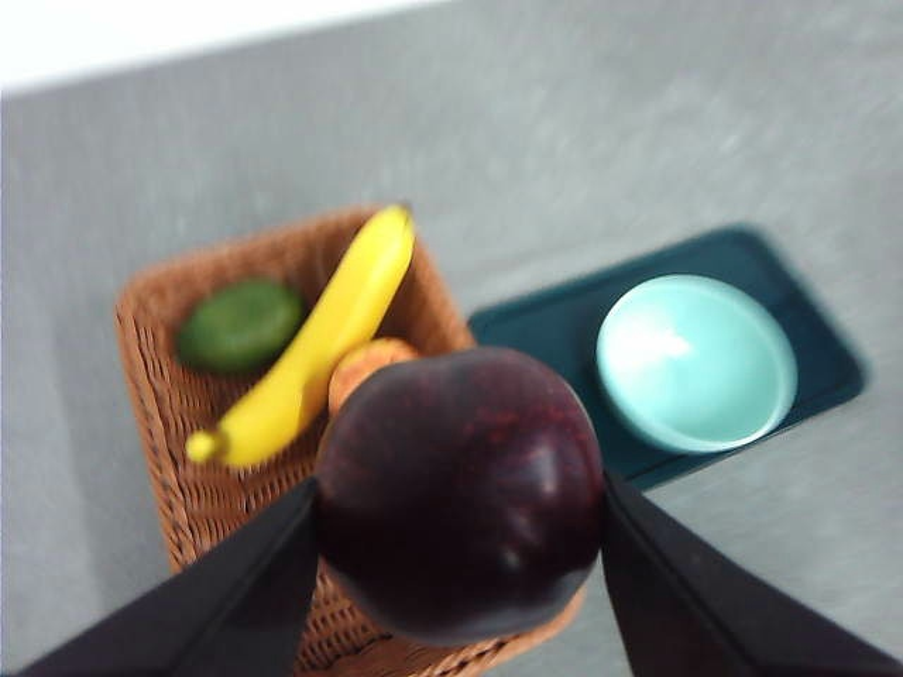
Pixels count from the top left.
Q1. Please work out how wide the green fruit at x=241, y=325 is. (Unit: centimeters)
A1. 5.8 centimeters

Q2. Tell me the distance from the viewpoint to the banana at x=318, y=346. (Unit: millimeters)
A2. 392 millimeters

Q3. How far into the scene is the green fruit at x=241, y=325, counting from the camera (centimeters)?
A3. 39.3 centimeters

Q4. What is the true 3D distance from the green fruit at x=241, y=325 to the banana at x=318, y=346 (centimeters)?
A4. 4.8 centimeters

